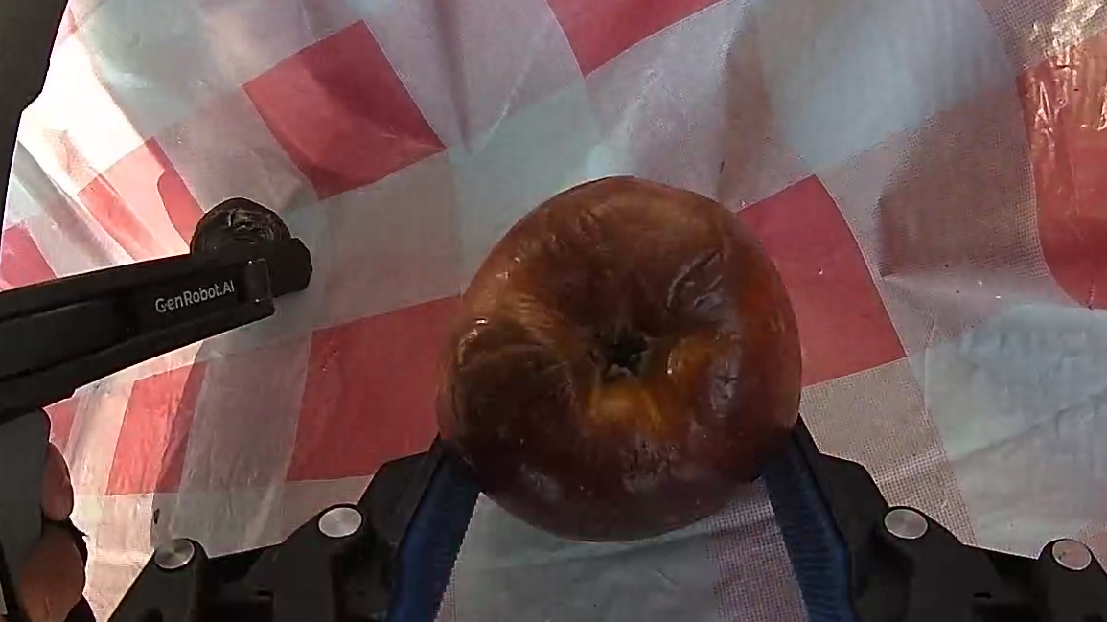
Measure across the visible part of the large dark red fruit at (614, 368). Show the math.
Physical size ≈ 5.8 cm
Edges: (484, 484), (758, 242)
Apparent size = √((758 - 484)² + (484 - 242)²) = 366 px
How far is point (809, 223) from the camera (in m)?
0.159
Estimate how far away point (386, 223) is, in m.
0.191
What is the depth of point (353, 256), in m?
0.193
